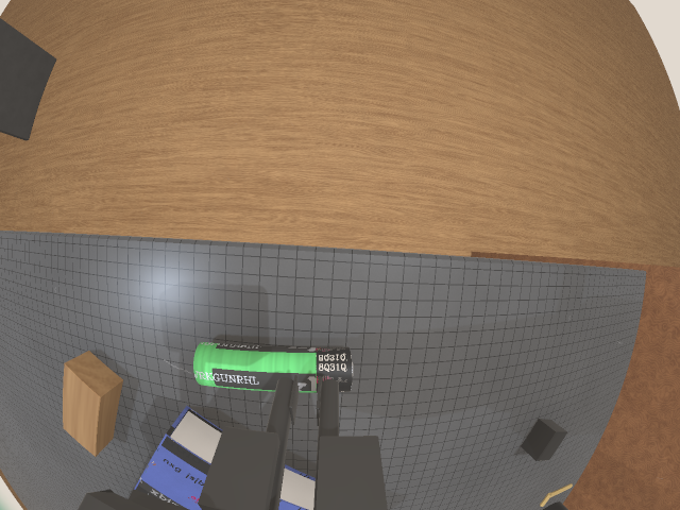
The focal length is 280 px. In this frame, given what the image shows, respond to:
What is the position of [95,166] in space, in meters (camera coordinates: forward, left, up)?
(0.798, 1.025, 0.371)

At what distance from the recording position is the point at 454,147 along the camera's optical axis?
92.4 cm

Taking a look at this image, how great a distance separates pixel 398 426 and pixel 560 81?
1790 mm

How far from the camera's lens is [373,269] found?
0.423 feet

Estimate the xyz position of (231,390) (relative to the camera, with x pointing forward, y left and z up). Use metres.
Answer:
(0.125, 0.057, -0.071)

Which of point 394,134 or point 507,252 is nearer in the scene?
point 394,134

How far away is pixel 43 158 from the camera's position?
0.75 m

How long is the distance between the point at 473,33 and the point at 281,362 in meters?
1.51

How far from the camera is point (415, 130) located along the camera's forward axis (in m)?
0.91

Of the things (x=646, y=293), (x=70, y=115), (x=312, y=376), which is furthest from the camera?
(x=70, y=115)

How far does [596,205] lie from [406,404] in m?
1.63

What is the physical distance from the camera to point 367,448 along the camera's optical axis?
0.06 metres

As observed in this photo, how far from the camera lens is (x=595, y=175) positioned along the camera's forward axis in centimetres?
100.7

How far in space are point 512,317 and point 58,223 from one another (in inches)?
60.13

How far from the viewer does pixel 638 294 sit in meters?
0.15

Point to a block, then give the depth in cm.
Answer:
[90, 402], 9.3 cm

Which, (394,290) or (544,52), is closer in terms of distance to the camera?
(394,290)

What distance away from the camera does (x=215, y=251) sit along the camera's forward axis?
122 mm

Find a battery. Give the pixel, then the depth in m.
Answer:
(271, 367), 0.107 m
